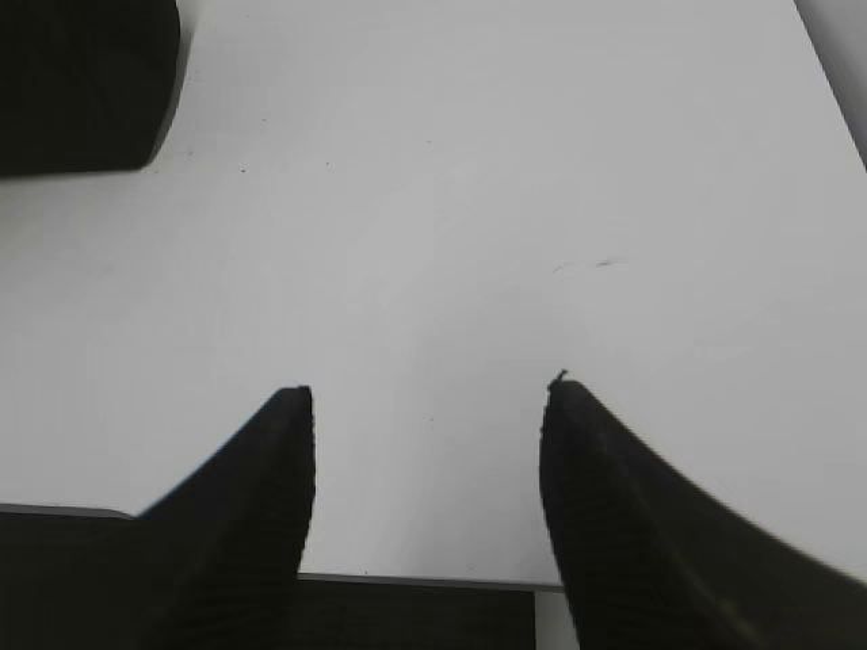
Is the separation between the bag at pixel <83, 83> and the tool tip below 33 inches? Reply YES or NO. YES
